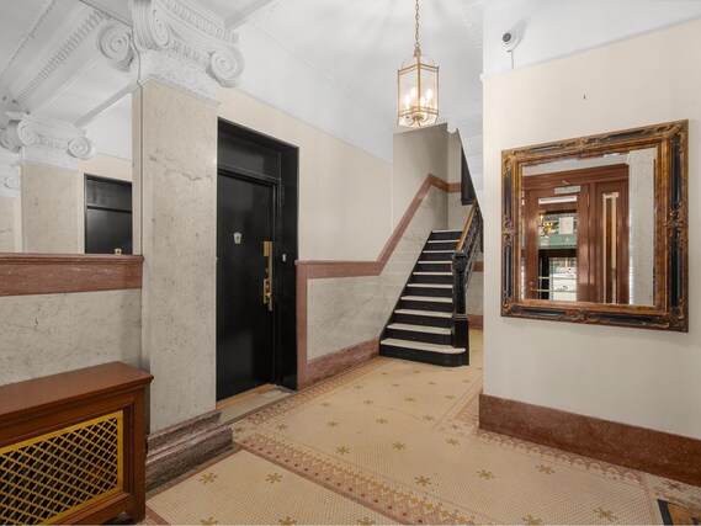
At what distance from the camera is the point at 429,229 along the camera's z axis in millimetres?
7350

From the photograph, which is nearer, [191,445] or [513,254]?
[191,445]

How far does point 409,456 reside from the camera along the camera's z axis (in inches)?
98.9

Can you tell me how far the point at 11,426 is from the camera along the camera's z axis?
1461 millimetres

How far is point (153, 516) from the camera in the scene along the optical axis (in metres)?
1.87

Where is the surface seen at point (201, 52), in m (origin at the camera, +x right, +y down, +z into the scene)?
(-1.04, -1.47, 2.45)

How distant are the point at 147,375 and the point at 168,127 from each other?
155 centimetres

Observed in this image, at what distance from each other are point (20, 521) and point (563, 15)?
14.2 ft

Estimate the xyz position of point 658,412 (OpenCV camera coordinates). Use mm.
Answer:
(1949, 947, 2378)

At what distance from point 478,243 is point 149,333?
557 cm

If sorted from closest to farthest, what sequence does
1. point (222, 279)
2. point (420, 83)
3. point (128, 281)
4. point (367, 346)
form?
point (128, 281)
point (420, 83)
point (222, 279)
point (367, 346)

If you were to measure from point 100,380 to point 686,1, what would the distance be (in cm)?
404

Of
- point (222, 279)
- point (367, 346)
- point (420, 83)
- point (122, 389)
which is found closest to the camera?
point (122, 389)

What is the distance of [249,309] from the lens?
11.9 feet

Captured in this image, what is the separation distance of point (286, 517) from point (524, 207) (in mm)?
2606

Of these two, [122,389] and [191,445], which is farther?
[191,445]

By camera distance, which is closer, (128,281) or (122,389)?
(122,389)

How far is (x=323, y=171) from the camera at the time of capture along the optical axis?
4.18m

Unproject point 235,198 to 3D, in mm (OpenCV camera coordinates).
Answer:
(-1123, -624, 3452)

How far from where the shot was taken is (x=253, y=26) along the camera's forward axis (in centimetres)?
322

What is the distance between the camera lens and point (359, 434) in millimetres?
2817

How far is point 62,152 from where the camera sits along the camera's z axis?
2658mm

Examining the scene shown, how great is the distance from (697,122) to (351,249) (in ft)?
10.7
